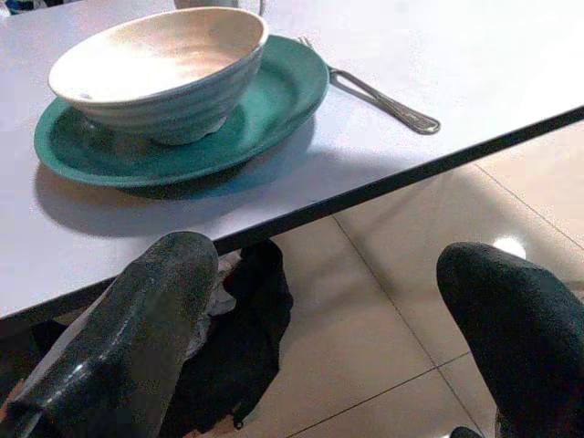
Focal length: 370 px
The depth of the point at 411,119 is 26.4 cm.
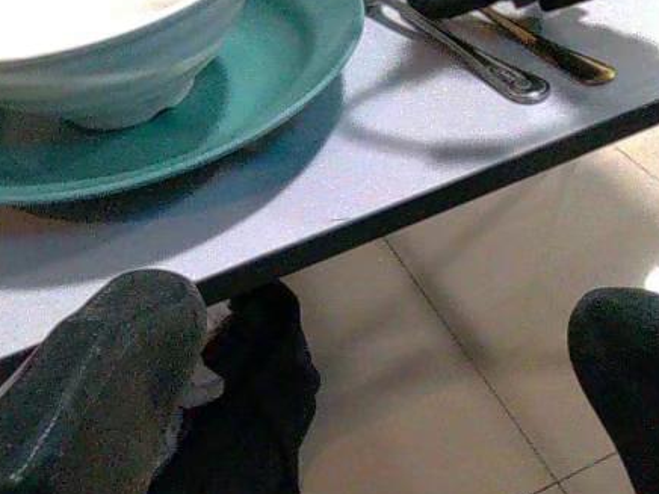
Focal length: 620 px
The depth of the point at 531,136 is 23.8 cm.
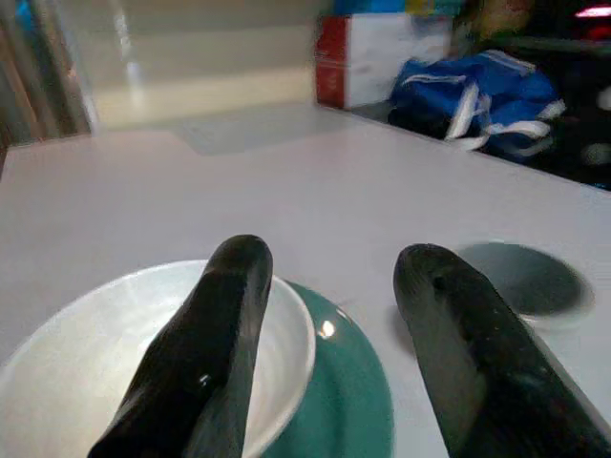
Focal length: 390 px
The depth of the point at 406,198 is 48.5 cm.
